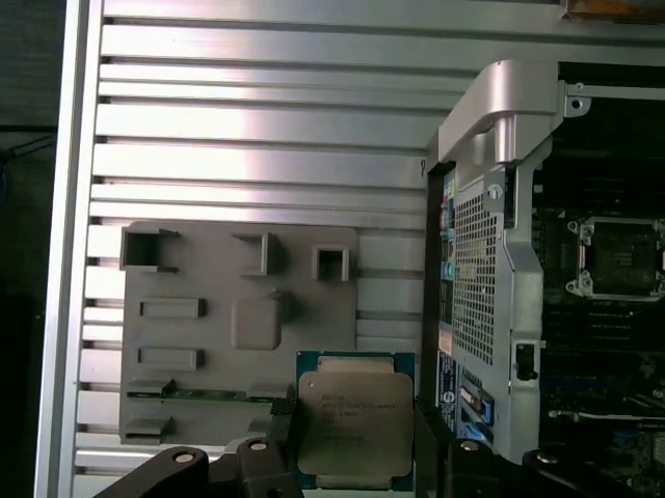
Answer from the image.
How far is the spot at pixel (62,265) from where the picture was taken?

Approximately 39.6 cm.

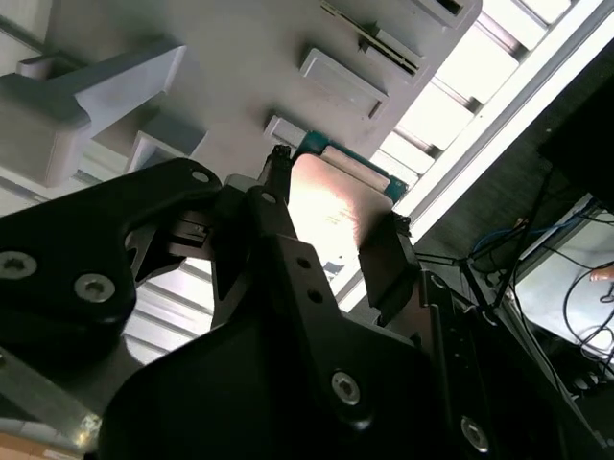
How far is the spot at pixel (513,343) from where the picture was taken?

Approximately 10.2 cm.

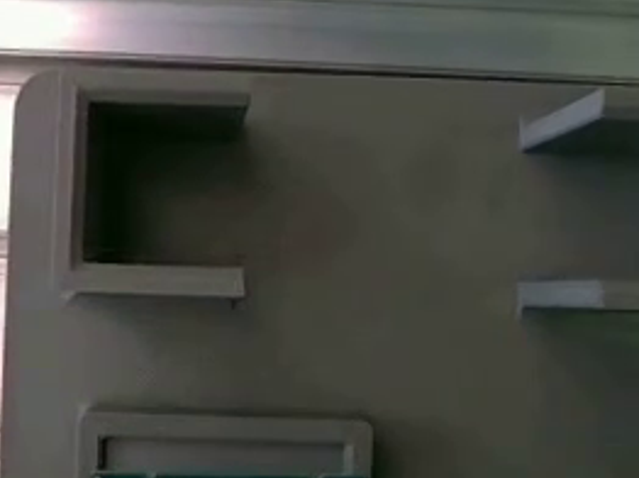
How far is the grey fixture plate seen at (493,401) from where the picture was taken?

Approximately 21.1 cm.

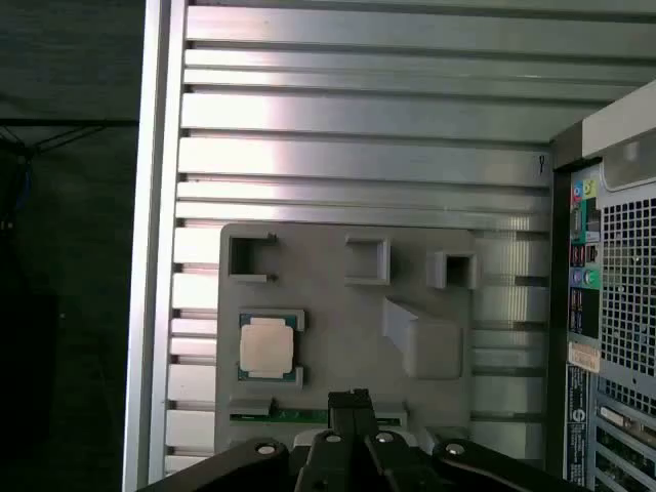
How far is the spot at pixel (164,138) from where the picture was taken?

Approximately 36.5 cm.

